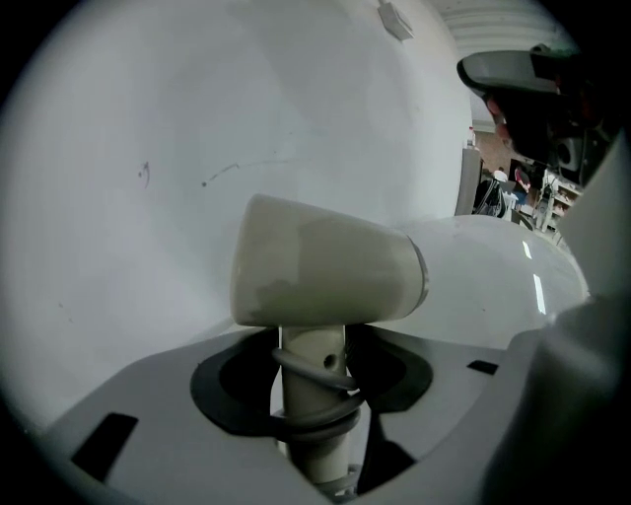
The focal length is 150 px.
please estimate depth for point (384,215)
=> approximately 0.334 m
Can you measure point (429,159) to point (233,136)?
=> approximately 0.553 m
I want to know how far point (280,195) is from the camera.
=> approximately 0.184 m
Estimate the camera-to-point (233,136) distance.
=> approximately 0.124 m
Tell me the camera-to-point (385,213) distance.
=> approximately 0.333 m
